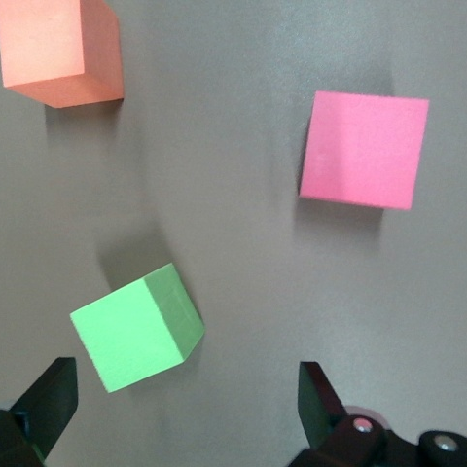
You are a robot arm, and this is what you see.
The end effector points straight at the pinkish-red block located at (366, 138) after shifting 9.5 centimetres to the right and 11.3 centimetres up.
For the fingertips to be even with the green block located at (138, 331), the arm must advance 8.0 centimetres.
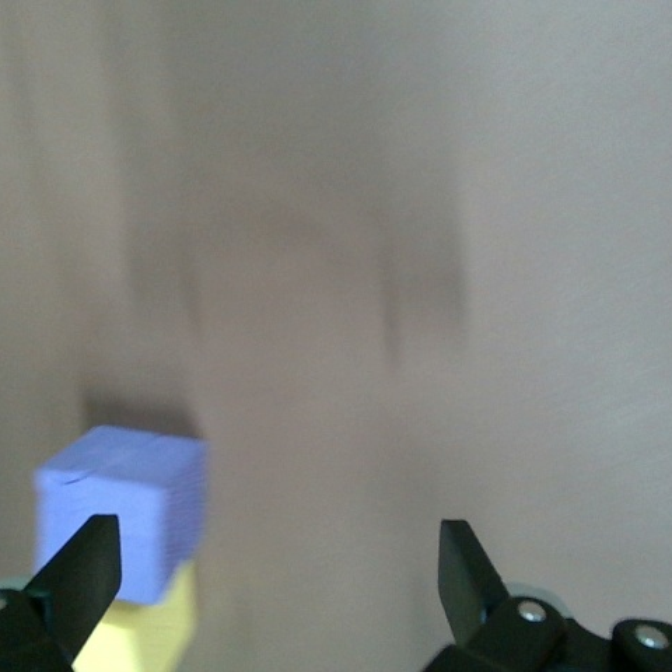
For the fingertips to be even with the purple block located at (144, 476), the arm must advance 8.0 centimetres.
